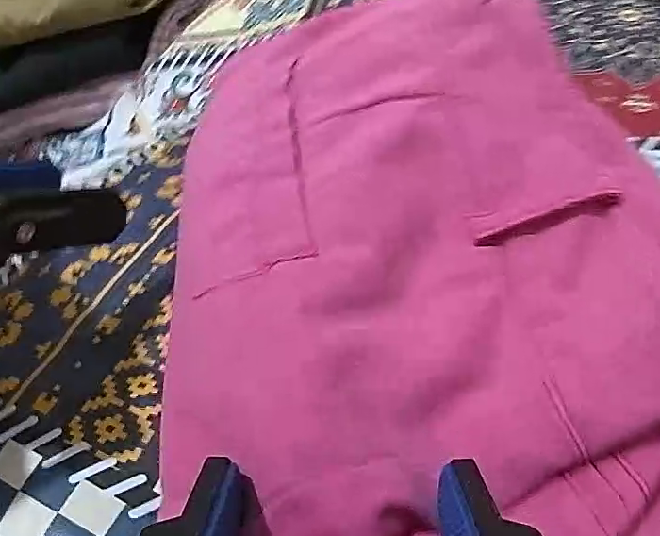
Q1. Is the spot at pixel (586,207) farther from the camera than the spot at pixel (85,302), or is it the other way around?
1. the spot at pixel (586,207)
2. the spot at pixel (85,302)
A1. 2

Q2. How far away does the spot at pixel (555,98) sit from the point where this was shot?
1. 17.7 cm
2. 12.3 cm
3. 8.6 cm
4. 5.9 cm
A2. 1

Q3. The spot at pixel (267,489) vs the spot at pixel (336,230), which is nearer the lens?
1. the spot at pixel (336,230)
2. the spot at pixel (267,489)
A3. 2

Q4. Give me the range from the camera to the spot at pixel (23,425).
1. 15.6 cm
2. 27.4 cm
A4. 1

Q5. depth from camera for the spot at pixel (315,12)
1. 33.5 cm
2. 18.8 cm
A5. 1

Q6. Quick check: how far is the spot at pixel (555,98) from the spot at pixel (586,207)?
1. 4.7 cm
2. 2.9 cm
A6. 1

